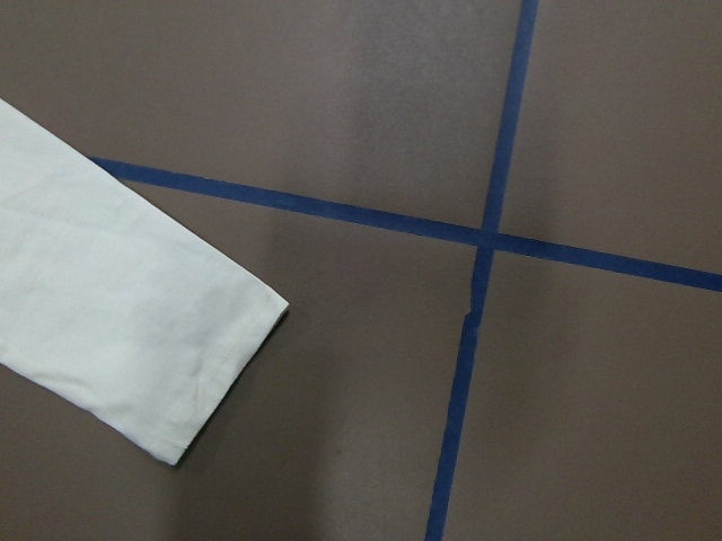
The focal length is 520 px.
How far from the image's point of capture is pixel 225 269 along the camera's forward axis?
310 millimetres

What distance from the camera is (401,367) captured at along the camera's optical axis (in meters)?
0.311

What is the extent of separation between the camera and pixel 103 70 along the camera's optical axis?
316mm

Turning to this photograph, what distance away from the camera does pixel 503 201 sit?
313mm

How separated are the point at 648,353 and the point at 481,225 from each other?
0.409ft

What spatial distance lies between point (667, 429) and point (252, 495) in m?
0.249

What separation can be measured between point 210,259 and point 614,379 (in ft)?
0.820

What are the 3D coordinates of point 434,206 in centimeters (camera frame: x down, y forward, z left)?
(-3.7, 31.3, -4.3)

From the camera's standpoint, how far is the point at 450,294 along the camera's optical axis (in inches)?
12.27

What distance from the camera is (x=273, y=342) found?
0.313m

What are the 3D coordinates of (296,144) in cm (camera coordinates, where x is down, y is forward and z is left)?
(-7.5, 31.5, 4.0)

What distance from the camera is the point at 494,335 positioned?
0.311 m

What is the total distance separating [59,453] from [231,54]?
262 mm

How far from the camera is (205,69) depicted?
31.6cm

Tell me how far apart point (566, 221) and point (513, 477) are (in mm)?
155

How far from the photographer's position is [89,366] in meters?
0.307

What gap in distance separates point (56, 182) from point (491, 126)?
0.862 feet

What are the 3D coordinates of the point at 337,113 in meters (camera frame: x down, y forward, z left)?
(-0.094, 0.315, 0.015)
